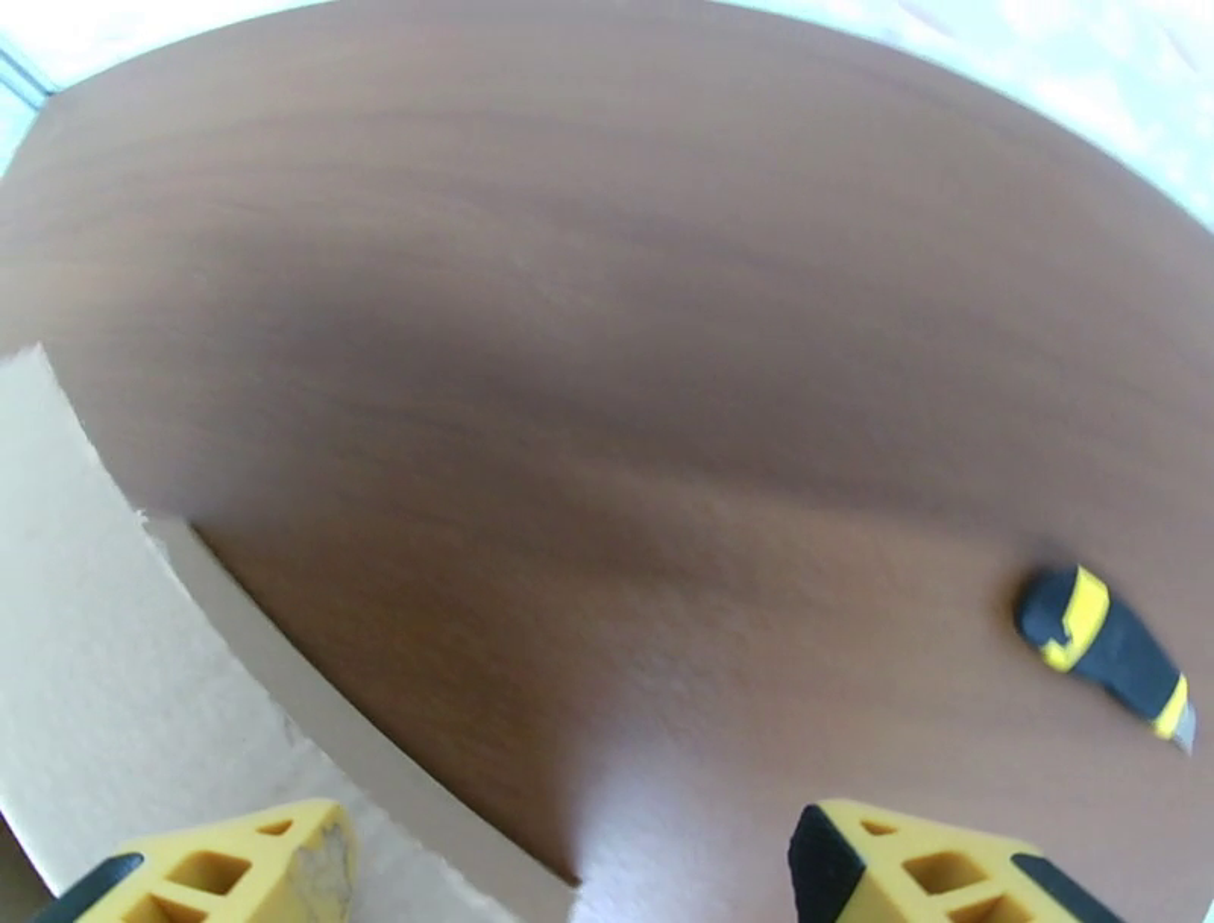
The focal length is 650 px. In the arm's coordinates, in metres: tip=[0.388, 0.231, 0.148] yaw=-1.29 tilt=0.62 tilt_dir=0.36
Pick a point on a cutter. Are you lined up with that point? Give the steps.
Cutter: pixel (1105, 652)
Spot straight below the gripper: (613, 699)
Offset right in the picture ≈ 0.209 m
Offset up in the picture ≈ 0.002 m
Picture right, in the arm's axes = (cos(yaw), sin(yaw)) = (cos(-1.29), sin(-1.29)) = (0.277, -0.961)
Picture up, in the arm's axes = (-sin(yaw), cos(yaw)) = (0.961, 0.277)
Move = offset right * picture right + offset up * picture up = 0.209 * (0.277, -0.961) + 0.002 * (0.961, 0.277) = (0.060, -0.200) m
New position = tip + move = (0.388, 0.231) + (0.060, -0.200) = (0.448, 0.031) m
Distance to move = sqrt(0.060^2 + (-0.200)^2) = 0.209 m
Lined up (within 0.02 m)? 0.209 >= 0.02, so no
